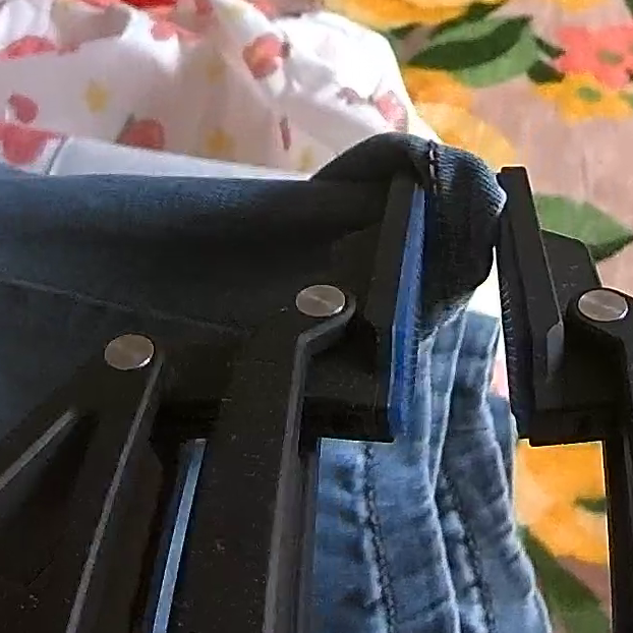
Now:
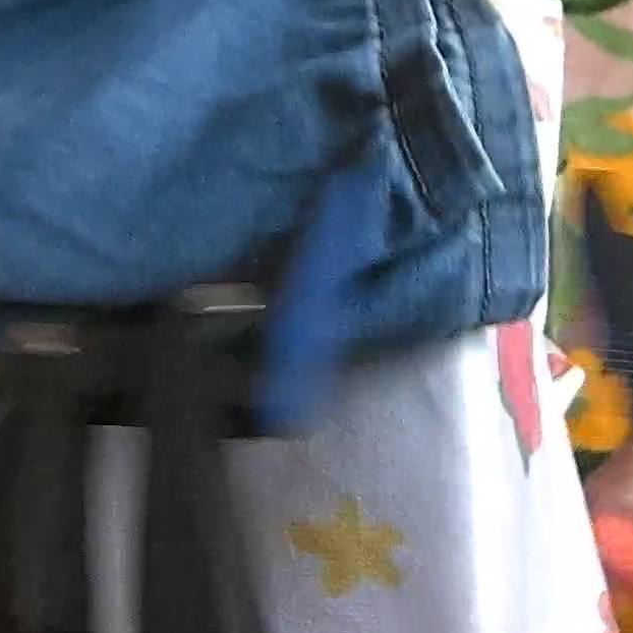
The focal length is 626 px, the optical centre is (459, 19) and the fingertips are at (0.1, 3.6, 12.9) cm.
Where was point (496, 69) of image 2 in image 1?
out of view
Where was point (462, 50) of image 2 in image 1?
[486, 632]
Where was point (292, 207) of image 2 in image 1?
out of view
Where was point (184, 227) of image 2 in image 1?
out of view
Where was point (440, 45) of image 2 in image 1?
[461, 629]
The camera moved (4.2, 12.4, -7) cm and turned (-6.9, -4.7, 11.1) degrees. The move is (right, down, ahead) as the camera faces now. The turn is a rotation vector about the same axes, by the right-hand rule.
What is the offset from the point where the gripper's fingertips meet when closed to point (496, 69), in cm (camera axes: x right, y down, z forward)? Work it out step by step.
Match in image 1: out of view, so can't triangulate
Estimated depth ≈ 17.7 cm
Right of the camera = (x − centre x) × depth ÷ focal length = (496 − 459) × 17.7 ÷ 626 = 1.0 cm
Down from the camera = (y − centre y) × depth ÷ focal length = (69 − 19) × 17.7 ÷ 626 = 1.4 cm
Offset = (right, down, depth) − fingertips = (1.0, 1.4, 17.7) − (0.1, 3.6, 12.9) = (0.9, -2.2, 4.8) cm
Is that point where the fingertips would close? no
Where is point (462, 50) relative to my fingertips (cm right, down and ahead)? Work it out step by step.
Match in image 1: (486, 632)
Lens distortion: too large to triangulate
Estimated depth ≈ 18.2 cm
Right of the camera = (x − centre x) × depth ÷ focal length = (462 − 459) × 18.2 ÷ 626 = 0.1 cm
Down from the camera = (y − centre y) × depth ÷ focal length = (50 − 19) × 18.2 ÷ 626 = 0.9 cm
Offset = (right, down, depth) − fingertips = (0.1, 0.9, 18.2) − (0.1, 3.6, 12.9) = (0.0, -2.7, 5.3) cm
Is that point where the fingertips would close? no
